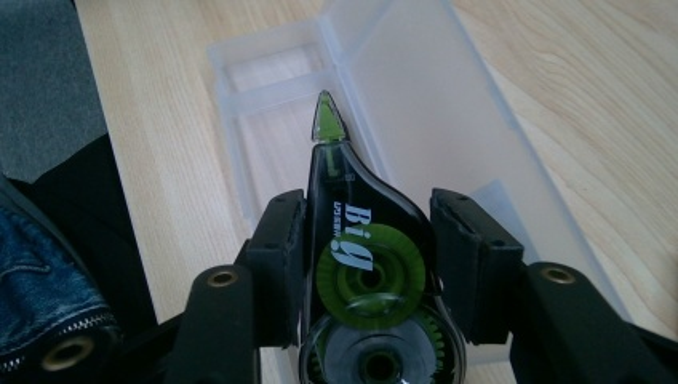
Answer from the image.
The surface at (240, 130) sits 0.214 m from the camera.
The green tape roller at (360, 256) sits 0.086 m from the camera.
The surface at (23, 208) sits 0.243 m from the camera.
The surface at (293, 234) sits 0.082 m from the camera.
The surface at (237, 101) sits 0.217 m from the camera.
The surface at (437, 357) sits 0.085 m from the camera.
